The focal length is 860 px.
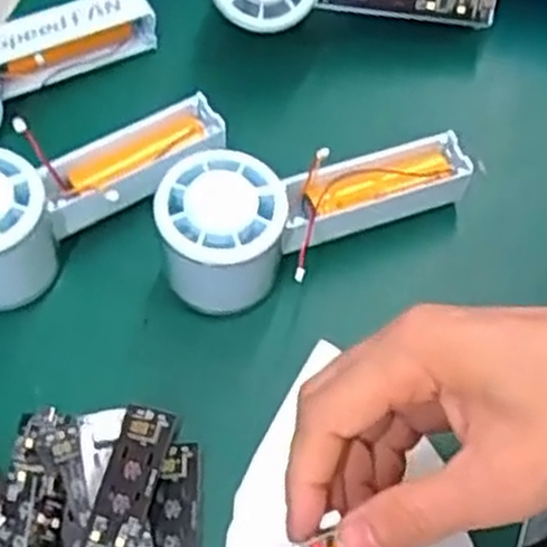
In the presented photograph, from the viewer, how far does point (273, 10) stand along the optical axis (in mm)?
445

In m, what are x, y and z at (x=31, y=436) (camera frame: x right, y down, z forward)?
(-0.110, 0.074, 0.388)

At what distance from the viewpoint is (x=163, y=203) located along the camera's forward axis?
1.229 feet

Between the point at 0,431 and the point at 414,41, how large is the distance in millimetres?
302

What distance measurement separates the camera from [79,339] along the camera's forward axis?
41.2 centimetres

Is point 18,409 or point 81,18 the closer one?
point 18,409

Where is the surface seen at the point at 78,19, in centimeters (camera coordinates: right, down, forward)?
(-10.4, -13.5, 46.6)

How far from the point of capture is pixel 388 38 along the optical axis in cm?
48.7

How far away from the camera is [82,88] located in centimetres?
48.5

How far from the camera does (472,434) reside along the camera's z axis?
284 millimetres

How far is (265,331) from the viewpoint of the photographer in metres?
0.426

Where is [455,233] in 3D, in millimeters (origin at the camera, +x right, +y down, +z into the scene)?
(93, -20, 441)

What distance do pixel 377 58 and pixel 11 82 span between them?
200 millimetres

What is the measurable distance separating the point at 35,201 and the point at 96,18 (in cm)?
13.6

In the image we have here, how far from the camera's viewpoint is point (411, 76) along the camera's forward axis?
49.0 centimetres

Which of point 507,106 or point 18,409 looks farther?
point 507,106

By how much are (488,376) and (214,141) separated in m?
0.204

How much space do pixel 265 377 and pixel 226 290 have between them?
5.2cm

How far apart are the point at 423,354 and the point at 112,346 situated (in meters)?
0.181

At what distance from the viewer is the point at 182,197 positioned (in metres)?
0.377
